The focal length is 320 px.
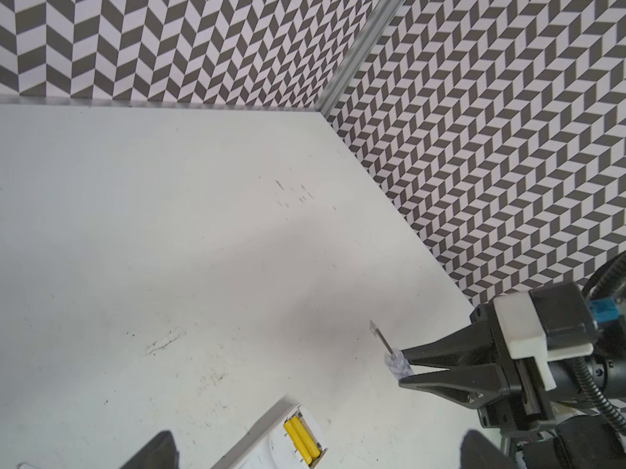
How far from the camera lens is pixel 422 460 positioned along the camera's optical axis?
1.231 feet

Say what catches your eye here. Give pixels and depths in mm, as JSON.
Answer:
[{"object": "batteries", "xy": [302, 438], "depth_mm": 296}, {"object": "screwdriver", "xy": [393, 362], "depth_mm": 259}]

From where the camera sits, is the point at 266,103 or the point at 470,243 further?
the point at 470,243

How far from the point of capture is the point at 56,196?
31.6 centimetres

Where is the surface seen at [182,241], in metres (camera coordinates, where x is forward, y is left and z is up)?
(0.368, 0.149, -0.010)

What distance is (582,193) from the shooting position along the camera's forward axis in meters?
0.623

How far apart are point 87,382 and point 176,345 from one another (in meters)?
0.073

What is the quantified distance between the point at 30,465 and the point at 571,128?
33.47 inches

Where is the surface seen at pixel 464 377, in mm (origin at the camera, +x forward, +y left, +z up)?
(240, -119, -105)

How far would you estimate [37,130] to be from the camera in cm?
34.2

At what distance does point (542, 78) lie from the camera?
0.618m

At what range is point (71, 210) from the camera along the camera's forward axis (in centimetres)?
31.6

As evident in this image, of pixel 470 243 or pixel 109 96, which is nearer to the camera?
pixel 109 96

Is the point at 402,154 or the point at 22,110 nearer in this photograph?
the point at 22,110

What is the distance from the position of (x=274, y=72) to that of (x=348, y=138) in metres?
0.284

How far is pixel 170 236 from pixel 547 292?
13.78 inches

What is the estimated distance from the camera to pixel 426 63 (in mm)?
715

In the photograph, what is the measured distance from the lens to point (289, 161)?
0.603 meters
